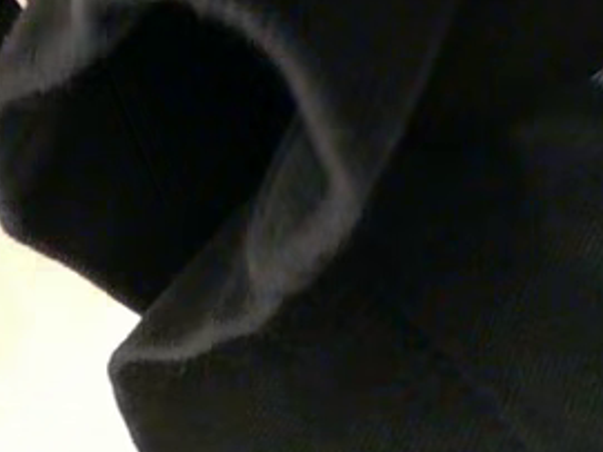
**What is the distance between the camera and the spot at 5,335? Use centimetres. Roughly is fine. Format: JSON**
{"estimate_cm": 66}

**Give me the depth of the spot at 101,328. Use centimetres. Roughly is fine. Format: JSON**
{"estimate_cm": 70}

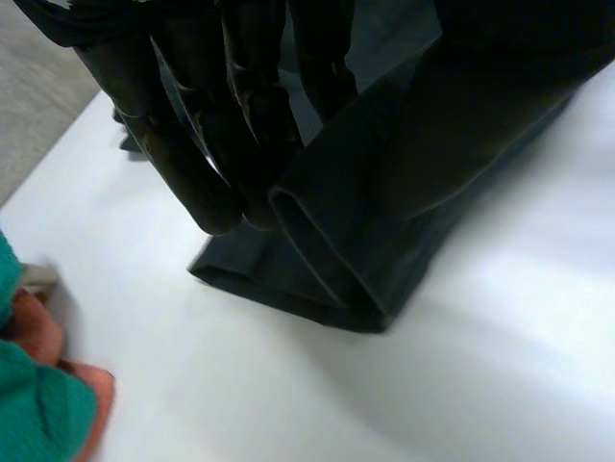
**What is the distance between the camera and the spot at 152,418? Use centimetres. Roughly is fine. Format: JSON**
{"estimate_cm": 25}

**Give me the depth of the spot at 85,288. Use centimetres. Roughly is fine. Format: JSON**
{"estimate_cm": 37}

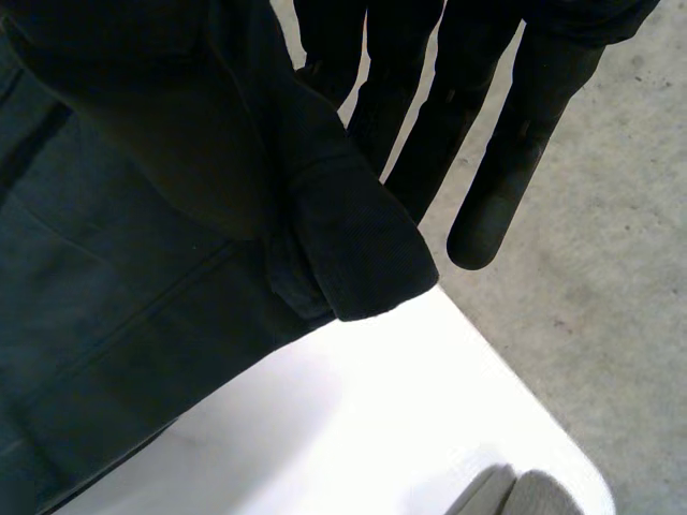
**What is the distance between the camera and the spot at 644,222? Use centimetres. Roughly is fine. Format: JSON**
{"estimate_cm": 54}

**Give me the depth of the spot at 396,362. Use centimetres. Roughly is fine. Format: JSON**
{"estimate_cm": 52}

